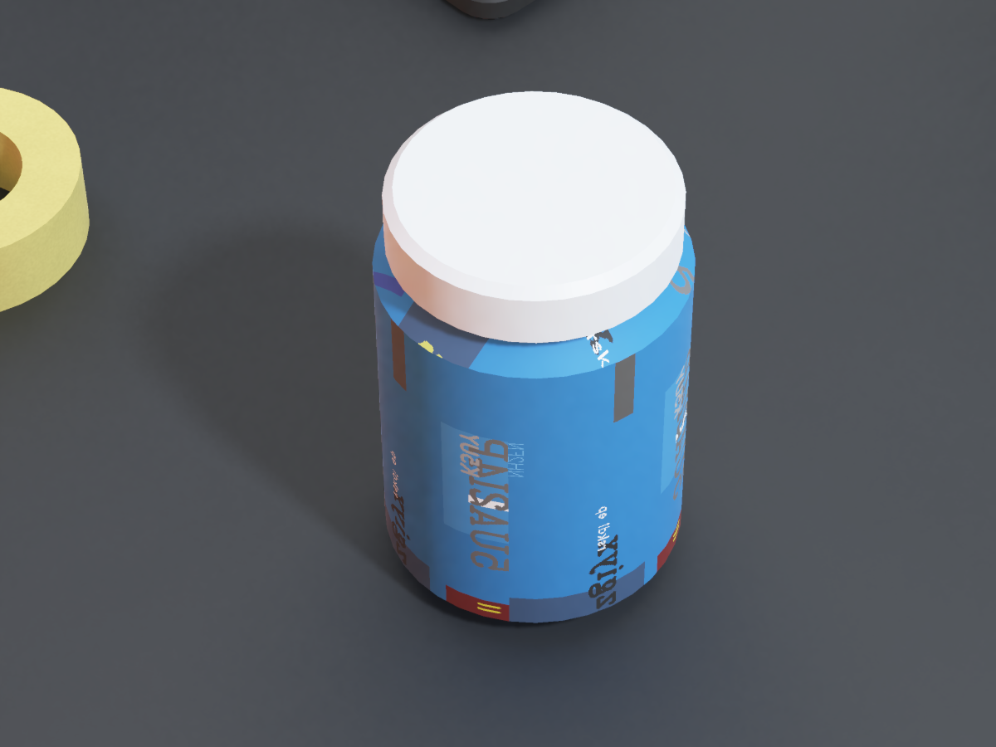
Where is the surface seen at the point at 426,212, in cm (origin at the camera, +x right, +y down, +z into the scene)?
(-1.3, -3.0, 57.1)

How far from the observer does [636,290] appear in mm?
566

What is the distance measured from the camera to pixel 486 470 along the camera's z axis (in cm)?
59.0

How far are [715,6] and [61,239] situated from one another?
0.180 meters

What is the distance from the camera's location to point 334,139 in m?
0.732

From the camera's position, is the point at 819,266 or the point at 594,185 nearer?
the point at 594,185

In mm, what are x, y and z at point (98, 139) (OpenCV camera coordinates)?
(-96, -56, 733)

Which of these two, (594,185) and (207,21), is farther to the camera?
(207,21)

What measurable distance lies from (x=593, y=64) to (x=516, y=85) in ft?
0.067

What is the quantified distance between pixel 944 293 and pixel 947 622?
96mm

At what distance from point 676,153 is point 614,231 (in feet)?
0.538

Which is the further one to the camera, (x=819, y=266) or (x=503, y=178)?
(x=819, y=266)

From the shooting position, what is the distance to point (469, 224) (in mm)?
569

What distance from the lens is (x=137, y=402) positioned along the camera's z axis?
2.210 feet

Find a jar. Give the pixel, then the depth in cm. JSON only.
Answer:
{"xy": [533, 354], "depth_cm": 56.9}

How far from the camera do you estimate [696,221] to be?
0.712 metres

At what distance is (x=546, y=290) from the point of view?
1.831 ft

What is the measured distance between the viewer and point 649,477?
60.5 cm
